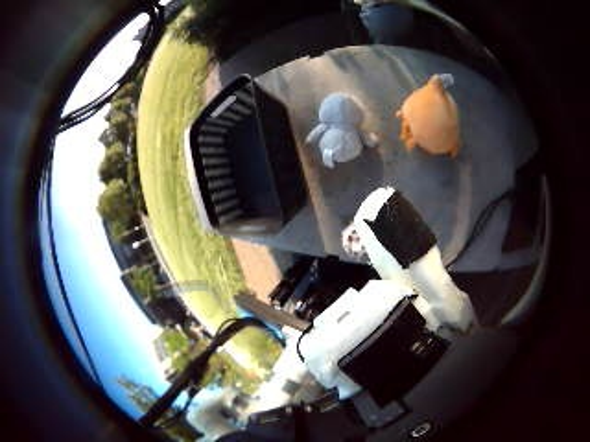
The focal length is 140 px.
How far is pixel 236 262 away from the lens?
184.4 cm

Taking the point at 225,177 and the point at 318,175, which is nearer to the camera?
the point at 318,175

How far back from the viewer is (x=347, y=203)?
33.5cm

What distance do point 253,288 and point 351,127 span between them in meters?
2.19

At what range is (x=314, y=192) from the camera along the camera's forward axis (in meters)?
0.37

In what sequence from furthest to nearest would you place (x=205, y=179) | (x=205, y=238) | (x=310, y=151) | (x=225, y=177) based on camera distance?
(x=205, y=238), (x=225, y=177), (x=205, y=179), (x=310, y=151)

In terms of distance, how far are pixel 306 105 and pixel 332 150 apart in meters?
0.17

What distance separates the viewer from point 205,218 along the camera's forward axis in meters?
0.72

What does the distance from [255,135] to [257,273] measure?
5.403 ft

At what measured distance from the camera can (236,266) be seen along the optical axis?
187.9 centimetres

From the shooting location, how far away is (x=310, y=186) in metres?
0.36

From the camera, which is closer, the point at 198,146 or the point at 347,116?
the point at 347,116

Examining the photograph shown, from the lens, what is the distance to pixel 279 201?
10.03 inches

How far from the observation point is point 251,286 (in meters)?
1.90

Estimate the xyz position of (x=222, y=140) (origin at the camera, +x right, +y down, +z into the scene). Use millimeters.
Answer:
(-265, -283, 441)

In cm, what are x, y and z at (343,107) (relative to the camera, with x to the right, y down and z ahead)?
(8.7, -19.3, 19.8)

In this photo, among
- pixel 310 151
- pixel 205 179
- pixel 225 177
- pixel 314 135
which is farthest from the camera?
pixel 225 177

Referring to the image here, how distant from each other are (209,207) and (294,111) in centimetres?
37.8

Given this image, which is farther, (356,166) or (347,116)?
(356,166)

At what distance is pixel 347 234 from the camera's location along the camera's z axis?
0.979ft

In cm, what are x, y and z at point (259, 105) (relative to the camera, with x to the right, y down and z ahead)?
(-6.5, -20.9, 21.3)

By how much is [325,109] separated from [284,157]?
0.13 m

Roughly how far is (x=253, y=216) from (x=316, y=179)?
0.26 meters
